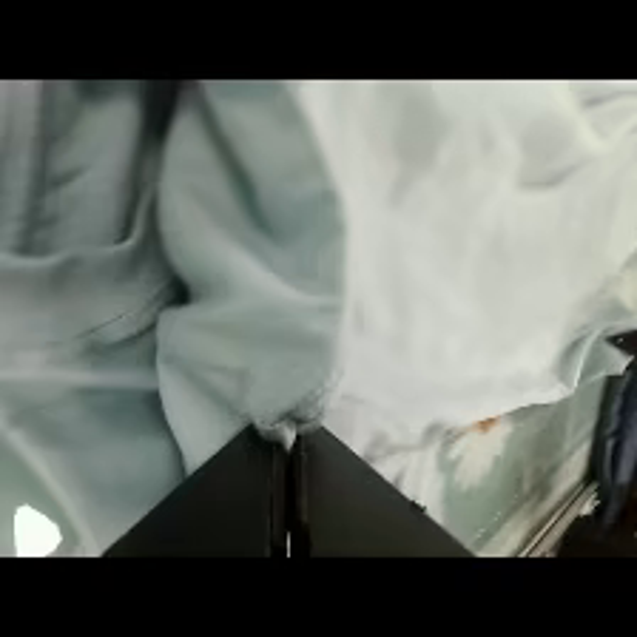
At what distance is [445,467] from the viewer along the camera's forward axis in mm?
459

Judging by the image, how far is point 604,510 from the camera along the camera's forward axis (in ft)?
2.63

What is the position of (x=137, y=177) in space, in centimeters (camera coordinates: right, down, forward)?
(-4.4, -4.3, 19.1)

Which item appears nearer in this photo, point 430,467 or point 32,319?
point 32,319

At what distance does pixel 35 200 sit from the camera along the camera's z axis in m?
0.18

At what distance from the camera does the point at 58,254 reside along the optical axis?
188 millimetres

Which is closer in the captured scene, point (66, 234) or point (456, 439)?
point (66, 234)

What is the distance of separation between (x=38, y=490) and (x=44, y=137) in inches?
4.08

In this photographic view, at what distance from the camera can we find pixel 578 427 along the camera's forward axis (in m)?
0.69

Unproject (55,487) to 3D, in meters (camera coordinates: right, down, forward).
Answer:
(-0.074, 0.048, 0.208)

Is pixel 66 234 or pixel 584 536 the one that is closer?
pixel 66 234

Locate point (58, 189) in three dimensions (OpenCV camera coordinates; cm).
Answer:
(-6.4, -3.8, 18.2)

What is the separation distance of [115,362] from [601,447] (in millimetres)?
699

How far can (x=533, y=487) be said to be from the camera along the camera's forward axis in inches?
24.41

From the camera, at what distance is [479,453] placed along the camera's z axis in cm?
49.7

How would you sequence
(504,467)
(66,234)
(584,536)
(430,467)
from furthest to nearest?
1. (584,536)
2. (504,467)
3. (430,467)
4. (66,234)

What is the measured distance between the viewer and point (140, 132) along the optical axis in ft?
0.61

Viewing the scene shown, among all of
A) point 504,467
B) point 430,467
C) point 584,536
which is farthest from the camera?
point 584,536

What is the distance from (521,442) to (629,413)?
27.1 centimetres

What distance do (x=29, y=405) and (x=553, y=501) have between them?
61.1 centimetres

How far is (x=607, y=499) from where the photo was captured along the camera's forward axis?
797mm

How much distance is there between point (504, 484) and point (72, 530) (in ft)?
1.38

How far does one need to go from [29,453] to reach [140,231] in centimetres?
7.3
